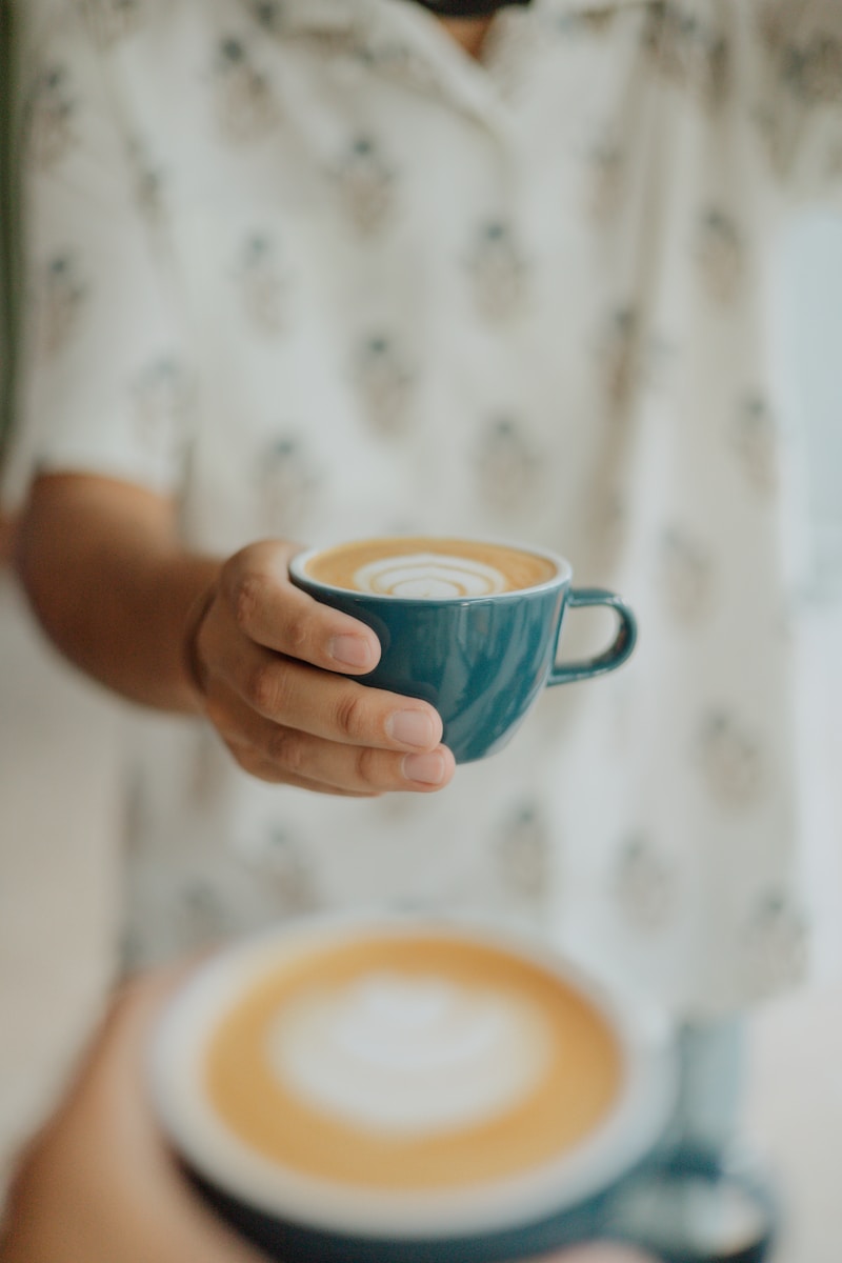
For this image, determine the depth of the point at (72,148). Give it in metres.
Estimated at 0.249 m.
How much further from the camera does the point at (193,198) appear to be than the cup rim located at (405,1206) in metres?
0.078 m more distance.
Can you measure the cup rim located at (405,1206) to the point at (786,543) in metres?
I get 0.147 m.
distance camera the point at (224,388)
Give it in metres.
Estimated at 0.279 m.
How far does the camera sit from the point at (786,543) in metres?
0.233 m, roughly.
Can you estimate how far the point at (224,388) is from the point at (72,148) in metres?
Looks like 0.063 m.
